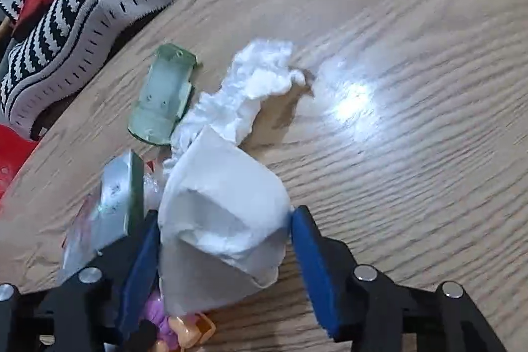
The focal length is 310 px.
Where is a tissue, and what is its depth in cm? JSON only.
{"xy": [225, 209], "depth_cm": 10.7}
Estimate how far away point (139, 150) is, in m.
0.251
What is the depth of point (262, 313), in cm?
14.0
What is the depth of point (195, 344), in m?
0.154
